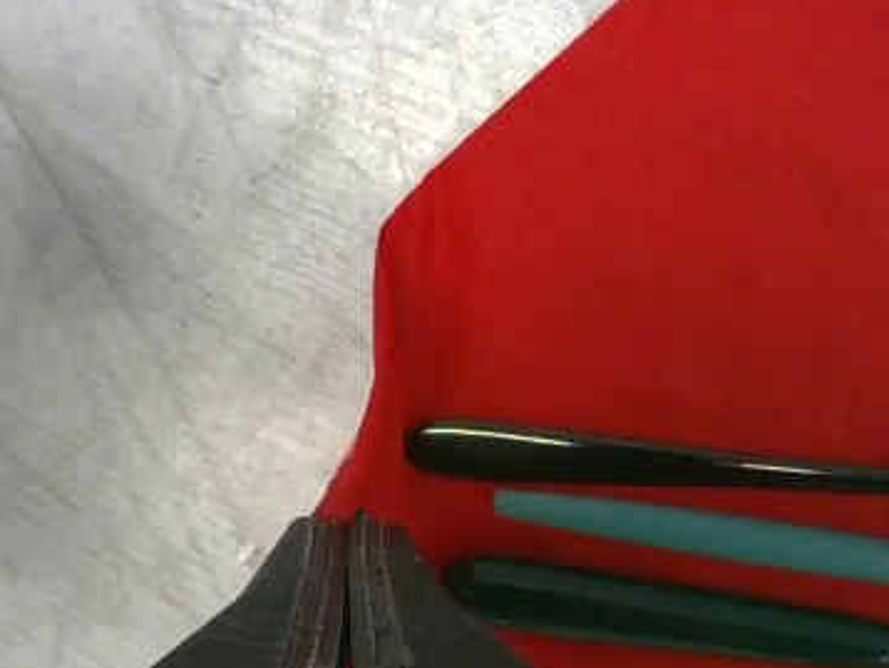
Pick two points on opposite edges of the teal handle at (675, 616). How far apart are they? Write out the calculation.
Actual span ≈ 1.2 cm
Edge pixels: (671, 650), (680, 586)
Span in the image = sqrt((680 - 671)^2 + (650 - 586)^2) = 65 px
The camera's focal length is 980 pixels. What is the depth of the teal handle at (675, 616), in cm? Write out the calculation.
Distance from the camera = focal length * actual span / span in the image = 980 * 1.2 / 65 = 18.1 cm
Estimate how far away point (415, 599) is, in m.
0.105
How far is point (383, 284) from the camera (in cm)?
19.0
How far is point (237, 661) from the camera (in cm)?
8.7
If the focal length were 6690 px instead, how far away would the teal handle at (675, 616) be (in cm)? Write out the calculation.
Distance from the camera = focal length * actual span / span in the image = 6690 * 1.2 / 65 = 123.5 cm
